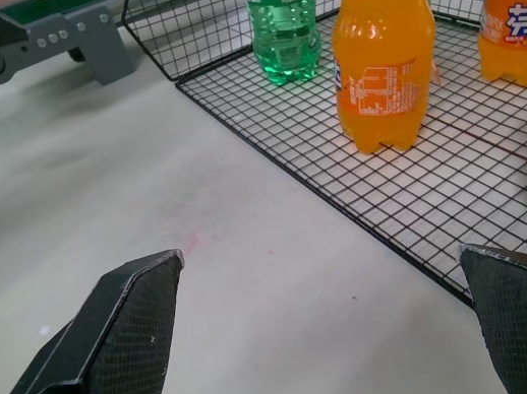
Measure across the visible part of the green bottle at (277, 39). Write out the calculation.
Physical span ≈ 5.8 cm
Endpoints: (254, 42), (318, 35)
Apparent span = sqrt((318 - 254)^2 + (42 - 35)^2) = 64 px
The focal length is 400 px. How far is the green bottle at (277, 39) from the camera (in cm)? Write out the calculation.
Depth = focal length * physical span / apparent span = 400 * 5.8 / 64 = 36.2 cm
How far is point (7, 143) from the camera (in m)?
0.378
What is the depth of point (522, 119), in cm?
28.6
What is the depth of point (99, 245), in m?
0.265
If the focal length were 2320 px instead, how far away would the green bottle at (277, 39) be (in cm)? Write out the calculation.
Depth = focal length * physical span / apparent span = 2320 * 5.8 / 64 = 210.2 cm
